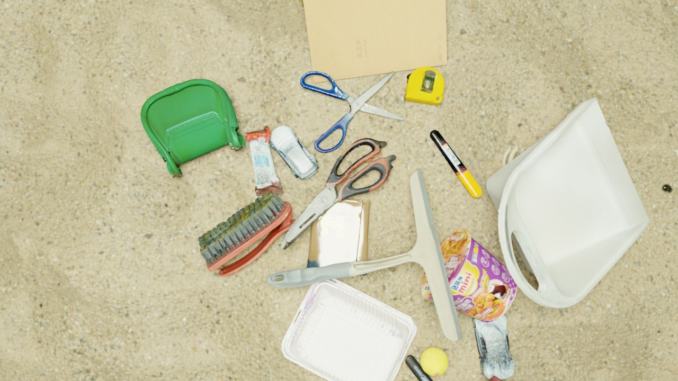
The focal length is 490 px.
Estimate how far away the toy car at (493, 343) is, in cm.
71.5
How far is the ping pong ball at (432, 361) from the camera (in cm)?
70.6
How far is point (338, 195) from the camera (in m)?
0.702
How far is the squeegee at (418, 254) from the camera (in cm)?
68.2
